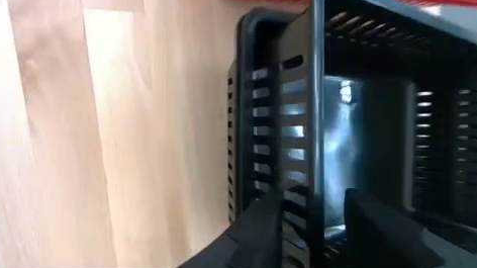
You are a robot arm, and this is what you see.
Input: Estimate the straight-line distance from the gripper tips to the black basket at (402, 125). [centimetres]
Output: 20.8
